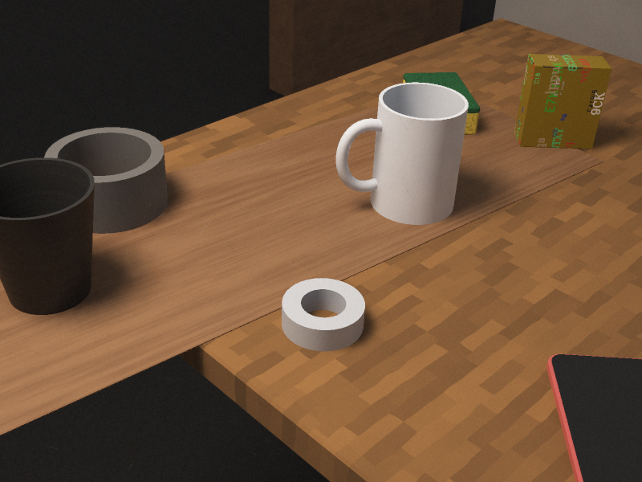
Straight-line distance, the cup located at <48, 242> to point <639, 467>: 39.4 cm.
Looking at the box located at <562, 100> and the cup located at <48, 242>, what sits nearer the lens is the cup.
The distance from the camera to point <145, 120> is 233.6 cm.
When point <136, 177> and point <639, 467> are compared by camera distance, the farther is point <136, 177>.
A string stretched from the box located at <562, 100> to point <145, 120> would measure 170.5 cm.
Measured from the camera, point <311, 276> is 64.1 cm away.
